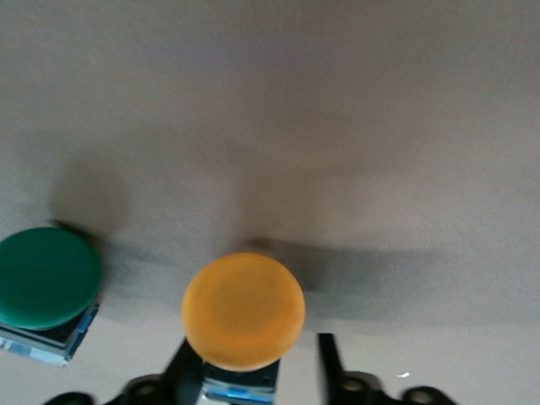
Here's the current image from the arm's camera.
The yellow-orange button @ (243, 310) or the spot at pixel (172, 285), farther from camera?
When the yellow-orange button @ (243, 310) and the spot at pixel (172, 285) are compared by camera distance, the farther is the spot at pixel (172, 285).
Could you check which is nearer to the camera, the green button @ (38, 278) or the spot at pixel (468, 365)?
Of the green button @ (38, 278) and the spot at pixel (468, 365), nearest the camera position is the green button @ (38, 278).
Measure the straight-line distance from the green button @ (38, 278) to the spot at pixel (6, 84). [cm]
From the green button @ (38, 278) to the spot at pixel (6, 84) it is 6.7 cm.
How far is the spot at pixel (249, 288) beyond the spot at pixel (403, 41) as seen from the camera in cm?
With the spot at pixel (403, 41) set to zero depth, the spot at pixel (249, 288) sits at 3.6 cm.
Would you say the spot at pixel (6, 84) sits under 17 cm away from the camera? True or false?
True.
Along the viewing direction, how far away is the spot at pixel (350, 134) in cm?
The estimated depth of the spot at pixel (350, 134) from the camera is 9.7 cm.
